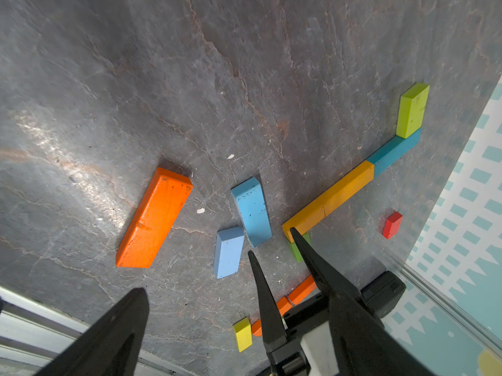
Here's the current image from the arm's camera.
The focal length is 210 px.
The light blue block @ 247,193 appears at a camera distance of 20.7 centimetres.
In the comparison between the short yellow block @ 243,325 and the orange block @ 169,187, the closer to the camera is the orange block.
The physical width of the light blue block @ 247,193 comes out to 2.9 centimetres.
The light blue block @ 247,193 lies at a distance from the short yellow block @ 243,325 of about 27.5 centimetres.
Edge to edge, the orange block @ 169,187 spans 3.1 centimetres.
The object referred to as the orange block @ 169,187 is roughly 9.0 centimetres long.
